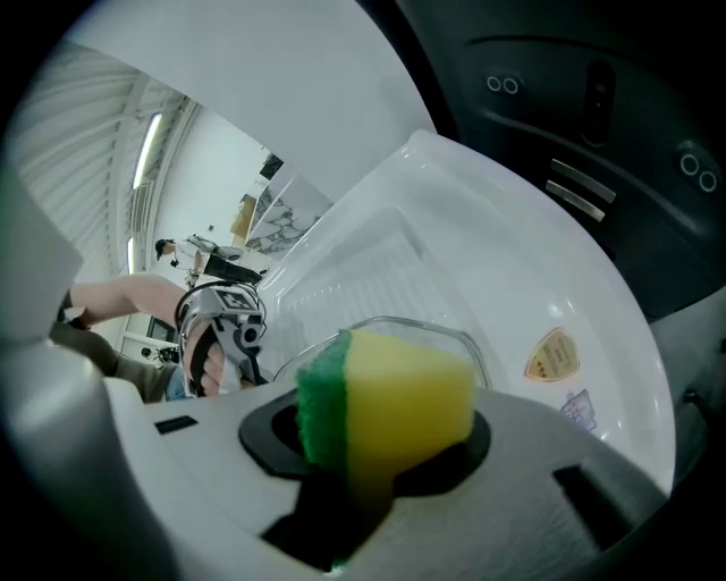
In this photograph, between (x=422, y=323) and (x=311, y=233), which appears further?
(x=311, y=233)

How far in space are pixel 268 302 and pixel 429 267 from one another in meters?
0.349

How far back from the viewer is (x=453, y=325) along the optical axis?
0.637ft

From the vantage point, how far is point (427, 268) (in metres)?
0.230

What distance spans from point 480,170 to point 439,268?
11.5cm

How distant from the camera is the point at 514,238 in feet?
0.388

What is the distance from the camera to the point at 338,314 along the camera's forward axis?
0.282 m

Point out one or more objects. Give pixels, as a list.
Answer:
- sponge (391, 398)

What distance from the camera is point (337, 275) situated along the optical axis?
30.1 centimetres

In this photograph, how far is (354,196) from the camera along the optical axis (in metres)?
0.262

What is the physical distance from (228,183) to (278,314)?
423.9cm

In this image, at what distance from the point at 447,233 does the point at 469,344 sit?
13.4 cm

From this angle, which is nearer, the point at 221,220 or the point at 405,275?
the point at 405,275

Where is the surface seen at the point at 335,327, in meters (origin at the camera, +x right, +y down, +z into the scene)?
(-0.048, 0.069, 0.279)

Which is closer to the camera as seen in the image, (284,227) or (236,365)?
(236,365)

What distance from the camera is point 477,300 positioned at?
0.448 ft

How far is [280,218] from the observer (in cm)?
59.0

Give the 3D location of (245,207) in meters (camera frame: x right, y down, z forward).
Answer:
(-2.506, -1.671, 3.012)
